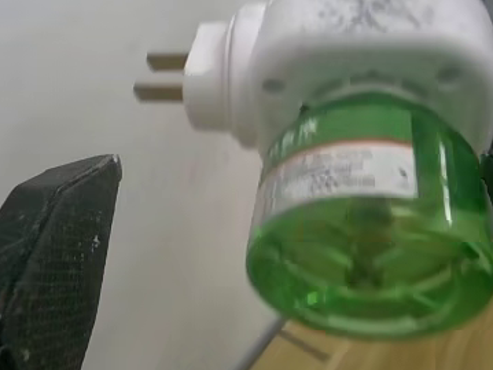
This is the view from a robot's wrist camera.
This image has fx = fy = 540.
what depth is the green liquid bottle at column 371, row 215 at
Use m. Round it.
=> 0.08
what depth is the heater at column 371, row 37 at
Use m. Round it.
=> 0.09
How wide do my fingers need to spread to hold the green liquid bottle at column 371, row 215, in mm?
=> 38
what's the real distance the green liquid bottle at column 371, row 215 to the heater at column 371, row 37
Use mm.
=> 29
